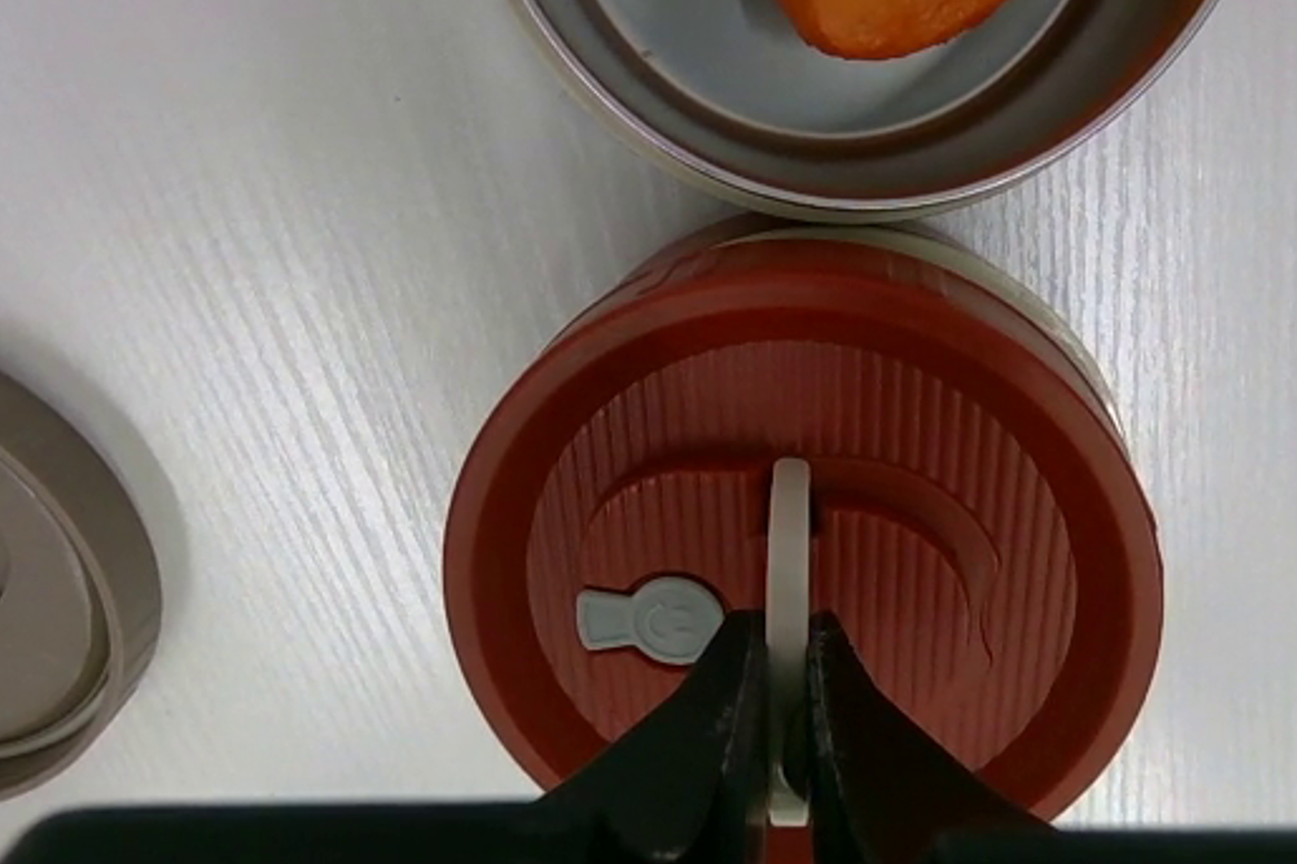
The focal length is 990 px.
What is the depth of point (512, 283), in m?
0.20
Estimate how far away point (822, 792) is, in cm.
8.0
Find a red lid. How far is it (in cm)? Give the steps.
Position in the image: (983, 532)
Edges: (456, 495), (1155, 537)
Apparent span = √((1155 − 456)² + (537 − 495)²) = 700 px
Real span ≈ 10.4 cm
Distance from the camera = focal length × real span ÷ apparent span = 990 × 10.4 ÷ 700 = 14.7 cm
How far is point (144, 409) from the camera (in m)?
0.21
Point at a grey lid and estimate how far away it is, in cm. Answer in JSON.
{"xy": [54, 552], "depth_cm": 21.2}
